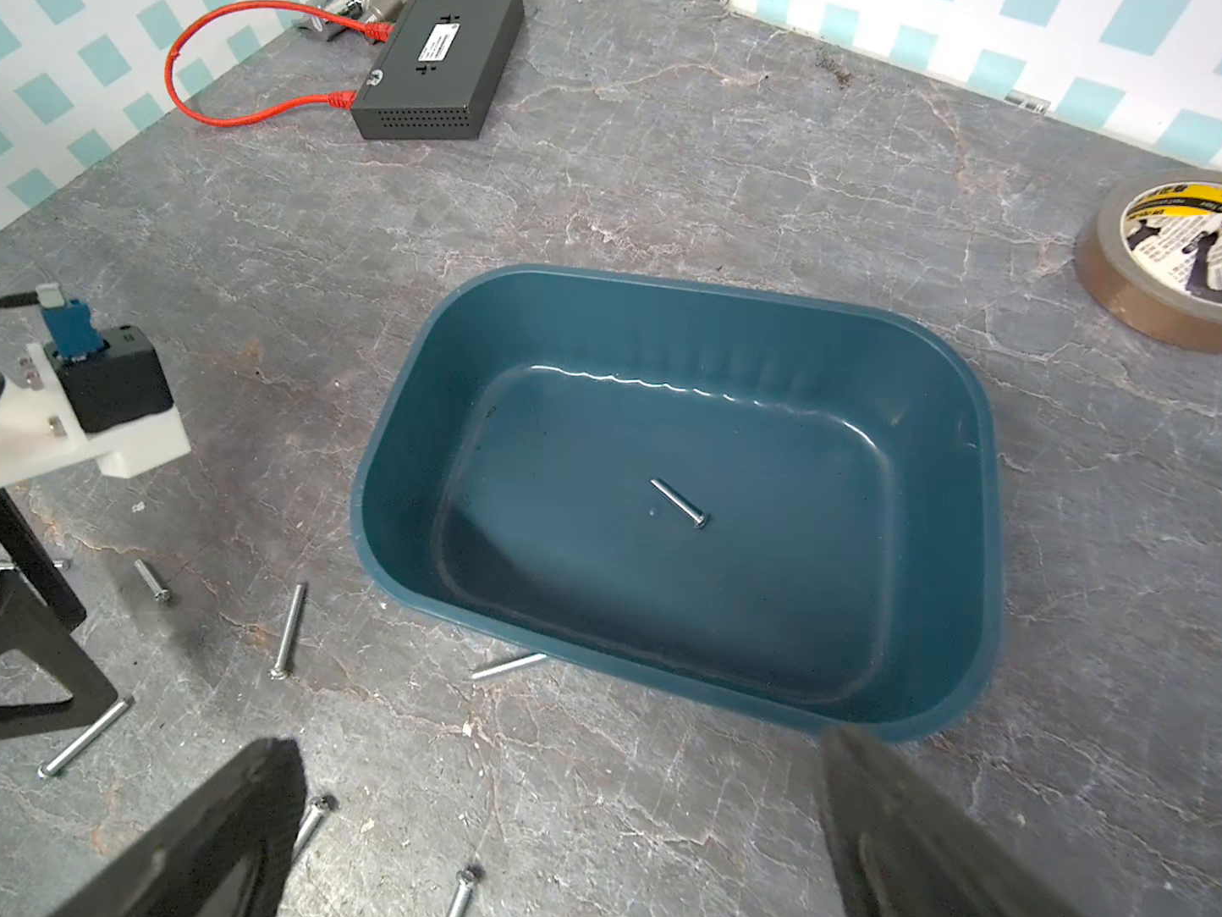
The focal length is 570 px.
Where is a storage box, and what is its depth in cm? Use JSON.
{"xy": [902, 458], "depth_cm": 27.0}
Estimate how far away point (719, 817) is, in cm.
23.1
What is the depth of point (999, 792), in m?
0.22
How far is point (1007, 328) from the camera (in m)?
0.31
